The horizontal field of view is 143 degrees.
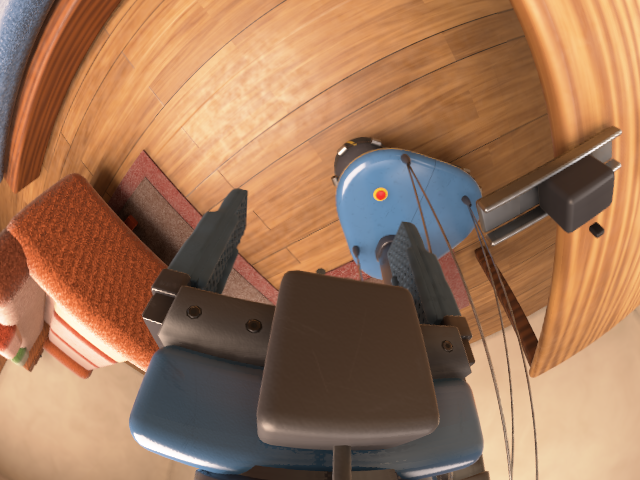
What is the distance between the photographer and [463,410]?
53mm

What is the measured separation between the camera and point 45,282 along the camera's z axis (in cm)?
55.3

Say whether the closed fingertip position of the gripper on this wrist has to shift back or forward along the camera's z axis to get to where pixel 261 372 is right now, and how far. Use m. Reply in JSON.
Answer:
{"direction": "back", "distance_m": 0.102}

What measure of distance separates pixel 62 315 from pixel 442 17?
2.395 meters

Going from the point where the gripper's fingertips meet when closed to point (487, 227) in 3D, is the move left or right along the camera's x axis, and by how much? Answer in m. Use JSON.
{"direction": "right", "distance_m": 0.197}

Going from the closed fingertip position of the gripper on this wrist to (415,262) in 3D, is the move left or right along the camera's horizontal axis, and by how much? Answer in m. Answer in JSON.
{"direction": "right", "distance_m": 0.047}

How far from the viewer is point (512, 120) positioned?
82.8 cm

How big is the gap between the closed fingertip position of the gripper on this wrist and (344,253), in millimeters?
1165

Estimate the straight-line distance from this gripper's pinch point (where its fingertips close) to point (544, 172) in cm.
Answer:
25.5

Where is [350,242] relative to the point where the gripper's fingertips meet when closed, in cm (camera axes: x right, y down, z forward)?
(11.0, 1.9, 77.7)

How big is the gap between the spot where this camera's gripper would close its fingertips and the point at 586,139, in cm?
36.1

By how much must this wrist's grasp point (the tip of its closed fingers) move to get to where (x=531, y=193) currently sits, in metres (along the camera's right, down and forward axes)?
(0.249, -0.045, 0.069)

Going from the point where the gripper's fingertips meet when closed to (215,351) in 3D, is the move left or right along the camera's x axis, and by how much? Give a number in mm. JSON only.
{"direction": "left", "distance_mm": 28}

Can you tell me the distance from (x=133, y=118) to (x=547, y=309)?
1.665m

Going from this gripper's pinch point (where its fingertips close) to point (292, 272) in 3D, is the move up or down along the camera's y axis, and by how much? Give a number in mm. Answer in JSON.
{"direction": "down", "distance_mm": 17}

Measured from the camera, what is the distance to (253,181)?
108.7cm

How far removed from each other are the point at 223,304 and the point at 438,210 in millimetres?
892

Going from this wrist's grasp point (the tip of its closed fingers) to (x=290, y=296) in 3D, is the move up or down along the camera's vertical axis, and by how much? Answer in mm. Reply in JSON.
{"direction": "down", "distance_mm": 21}

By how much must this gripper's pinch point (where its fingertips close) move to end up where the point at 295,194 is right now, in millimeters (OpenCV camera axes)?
(-110, -192, 963)

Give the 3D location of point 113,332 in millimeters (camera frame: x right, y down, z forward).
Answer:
(-818, 366, 735)
